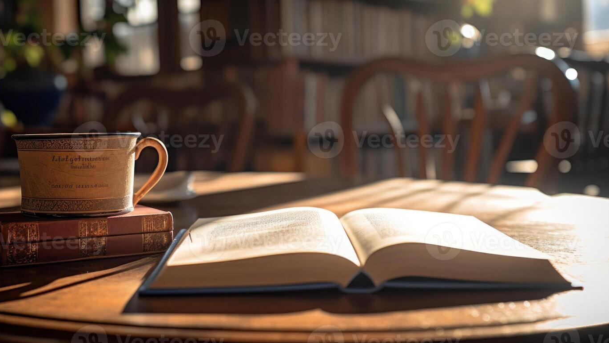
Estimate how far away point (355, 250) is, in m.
0.396
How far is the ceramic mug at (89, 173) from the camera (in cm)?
52.2
